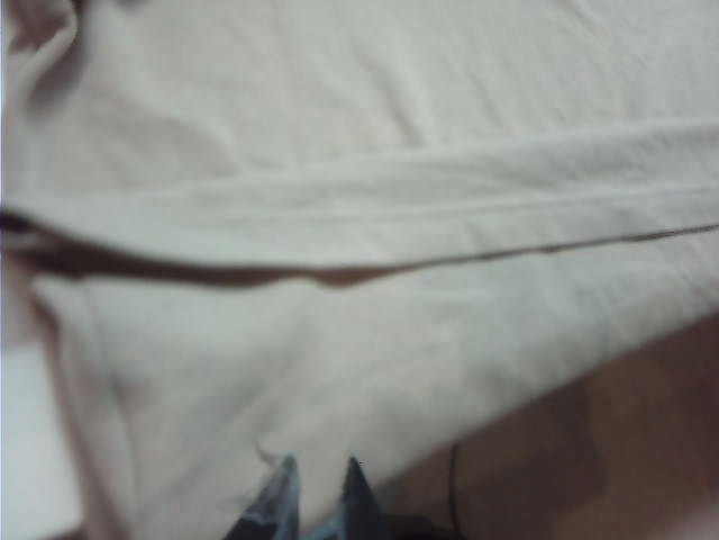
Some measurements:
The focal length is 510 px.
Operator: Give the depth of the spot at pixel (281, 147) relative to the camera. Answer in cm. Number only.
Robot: 20.3
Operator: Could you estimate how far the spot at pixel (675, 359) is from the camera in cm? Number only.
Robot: 116.9
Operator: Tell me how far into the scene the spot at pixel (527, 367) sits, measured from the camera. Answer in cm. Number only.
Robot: 20.1
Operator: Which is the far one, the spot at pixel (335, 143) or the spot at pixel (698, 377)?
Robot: spot at pixel (698, 377)
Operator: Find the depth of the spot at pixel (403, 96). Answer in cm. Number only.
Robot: 23.0
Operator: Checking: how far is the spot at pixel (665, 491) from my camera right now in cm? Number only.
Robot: 103.4
